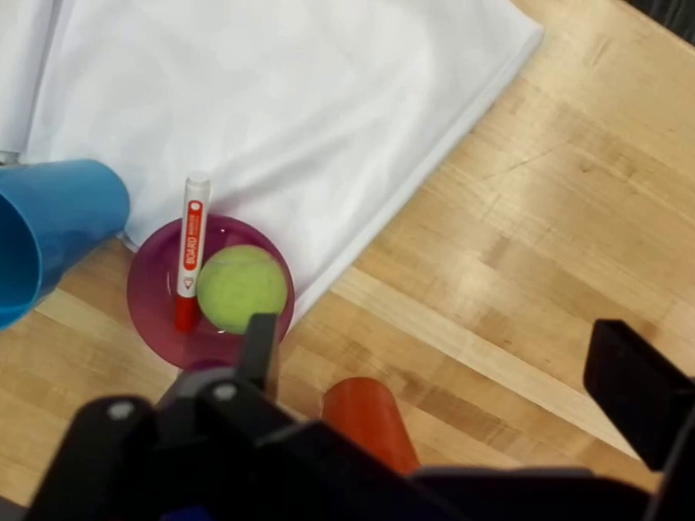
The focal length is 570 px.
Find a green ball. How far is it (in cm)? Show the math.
Position in the image: (241, 284)
Opposite edges: (200, 307), (282, 267)
Apparent size = √((282 − 200)² + (307 − 267)²) = 91 px
Actual size ≈ 6.3 cm
Distance = focal length × actual size ÷ apparent size = 570 × 6.3 ÷ 91 = 39.5 cm
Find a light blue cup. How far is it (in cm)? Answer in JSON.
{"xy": [79, 203], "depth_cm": 34.2}
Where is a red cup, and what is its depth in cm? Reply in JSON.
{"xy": [369, 423], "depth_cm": 39.1}
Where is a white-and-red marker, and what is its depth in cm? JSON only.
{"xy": [192, 240], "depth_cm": 37.8}
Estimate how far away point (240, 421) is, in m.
0.106
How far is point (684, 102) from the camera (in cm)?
41.3
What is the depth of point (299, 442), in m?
0.093
